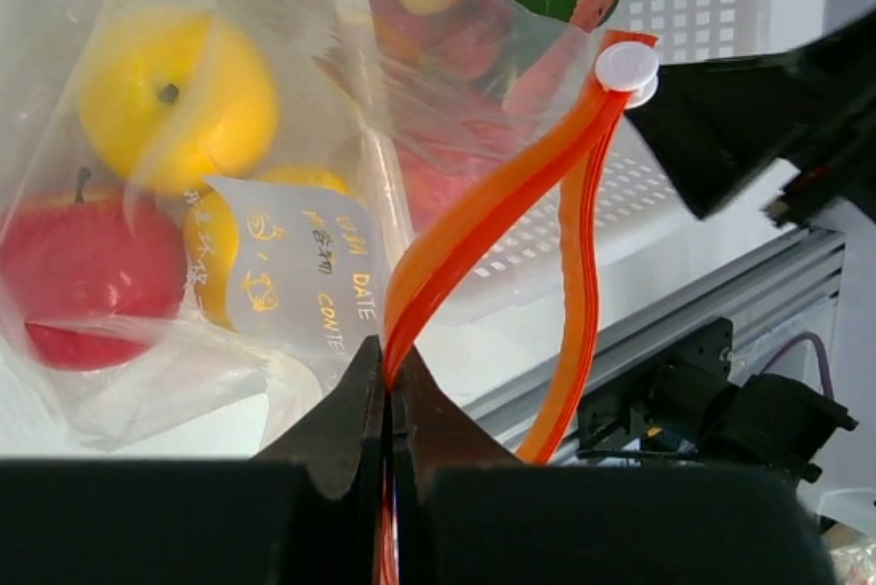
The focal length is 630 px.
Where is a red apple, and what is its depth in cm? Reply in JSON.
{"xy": [72, 258], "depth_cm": 23.8}
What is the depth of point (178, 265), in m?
0.253
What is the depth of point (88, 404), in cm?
32.0
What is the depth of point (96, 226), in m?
0.241
